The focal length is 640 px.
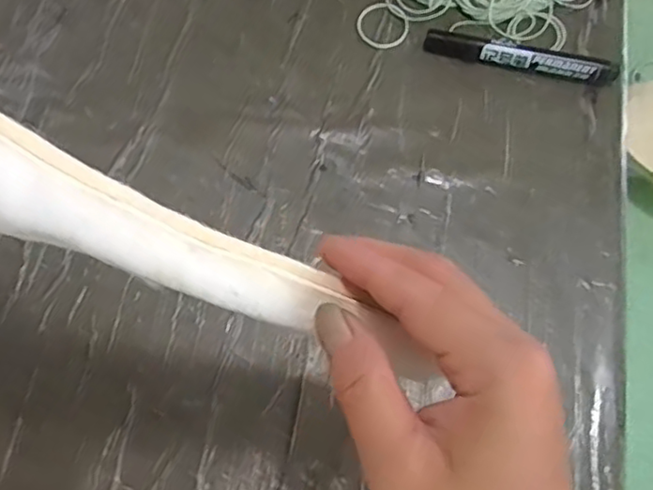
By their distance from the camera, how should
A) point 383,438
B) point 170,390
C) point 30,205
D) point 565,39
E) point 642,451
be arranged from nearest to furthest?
point 30,205 → point 383,438 → point 170,390 → point 642,451 → point 565,39

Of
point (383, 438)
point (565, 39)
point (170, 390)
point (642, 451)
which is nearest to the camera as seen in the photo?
point (383, 438)

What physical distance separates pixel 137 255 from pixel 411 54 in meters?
0.349

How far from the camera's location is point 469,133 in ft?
1.559

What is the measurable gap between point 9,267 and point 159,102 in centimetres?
15.8

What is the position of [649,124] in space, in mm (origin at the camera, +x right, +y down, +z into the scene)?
(257, -96, 513)

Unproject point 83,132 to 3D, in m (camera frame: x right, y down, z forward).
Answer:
(-0.178, -0.082, 0.471)

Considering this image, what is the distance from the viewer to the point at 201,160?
0.467m

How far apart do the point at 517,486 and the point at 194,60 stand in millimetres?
404

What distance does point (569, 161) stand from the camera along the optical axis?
462mm

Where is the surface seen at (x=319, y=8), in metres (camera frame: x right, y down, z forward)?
(-0.006, -0.189, 0.516)

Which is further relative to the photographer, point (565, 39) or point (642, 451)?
point (565, 39)

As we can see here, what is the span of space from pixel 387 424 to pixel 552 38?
1.302 ft

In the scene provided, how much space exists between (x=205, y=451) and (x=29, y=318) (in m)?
0.145

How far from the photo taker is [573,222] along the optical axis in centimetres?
44.4

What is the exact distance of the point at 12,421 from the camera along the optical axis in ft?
1.289

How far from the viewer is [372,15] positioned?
1.678 feet

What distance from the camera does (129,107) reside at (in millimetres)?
480

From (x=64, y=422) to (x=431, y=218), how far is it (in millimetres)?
273

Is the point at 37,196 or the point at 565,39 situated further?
the point at 565,39

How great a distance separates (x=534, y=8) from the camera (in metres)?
0.505

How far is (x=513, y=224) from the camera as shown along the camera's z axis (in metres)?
0.447

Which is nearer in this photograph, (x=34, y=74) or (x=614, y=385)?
(x=614, y=385)
